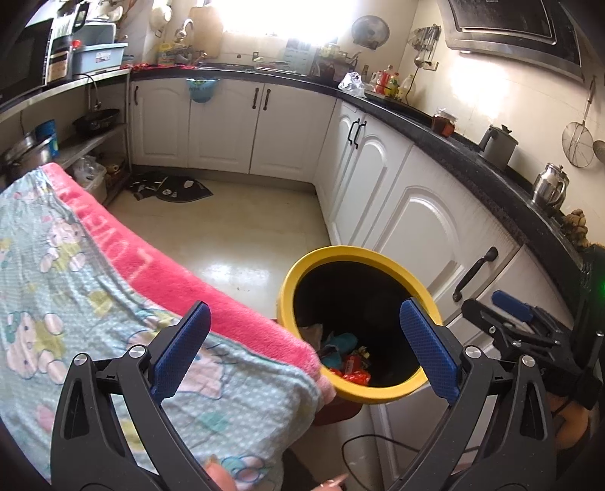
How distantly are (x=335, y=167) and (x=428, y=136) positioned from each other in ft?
2.385

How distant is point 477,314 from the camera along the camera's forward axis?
14.4 cm

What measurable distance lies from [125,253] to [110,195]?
121.7 cm

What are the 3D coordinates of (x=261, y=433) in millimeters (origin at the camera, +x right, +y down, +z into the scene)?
(-32, 151, 134)

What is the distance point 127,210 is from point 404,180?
53.42 inches

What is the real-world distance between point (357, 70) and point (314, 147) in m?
0.796

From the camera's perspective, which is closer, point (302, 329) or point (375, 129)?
point (302, 329)

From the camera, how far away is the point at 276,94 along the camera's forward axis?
110.3 cm

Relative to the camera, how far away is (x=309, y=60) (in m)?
1.370

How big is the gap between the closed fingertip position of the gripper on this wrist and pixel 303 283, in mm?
244

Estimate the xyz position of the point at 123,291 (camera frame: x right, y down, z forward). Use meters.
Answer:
(-0.191, 0.055, 0.191)

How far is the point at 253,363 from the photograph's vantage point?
0.593 feet

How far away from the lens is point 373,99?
89.9 centimetres

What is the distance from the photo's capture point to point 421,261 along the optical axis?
47.5 centimetres

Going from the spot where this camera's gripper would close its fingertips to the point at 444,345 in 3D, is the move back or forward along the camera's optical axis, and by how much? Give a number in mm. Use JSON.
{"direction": "back", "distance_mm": 61}

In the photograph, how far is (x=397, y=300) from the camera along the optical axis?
1.351 feet

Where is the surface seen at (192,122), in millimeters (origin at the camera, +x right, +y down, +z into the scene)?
(-644, -696, 1136)

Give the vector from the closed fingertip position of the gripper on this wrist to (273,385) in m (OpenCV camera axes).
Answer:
(-0.024, 0.090, 0.041)

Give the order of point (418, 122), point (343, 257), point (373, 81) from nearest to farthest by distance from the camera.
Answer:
point (343, 257), point (418, 122), point (373, 81)

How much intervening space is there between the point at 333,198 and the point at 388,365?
2.823 feet

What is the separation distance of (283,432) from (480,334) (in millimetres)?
346

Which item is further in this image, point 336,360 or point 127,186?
point 127,186

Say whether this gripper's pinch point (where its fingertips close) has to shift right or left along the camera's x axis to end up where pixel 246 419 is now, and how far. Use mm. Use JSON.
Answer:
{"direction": "left", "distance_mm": 44}

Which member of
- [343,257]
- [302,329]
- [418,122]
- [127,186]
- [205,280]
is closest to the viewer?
[343,257]

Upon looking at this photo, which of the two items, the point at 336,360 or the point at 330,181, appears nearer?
the point at 336,360

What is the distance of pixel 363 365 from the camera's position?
430mm

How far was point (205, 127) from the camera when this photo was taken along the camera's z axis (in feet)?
3.858
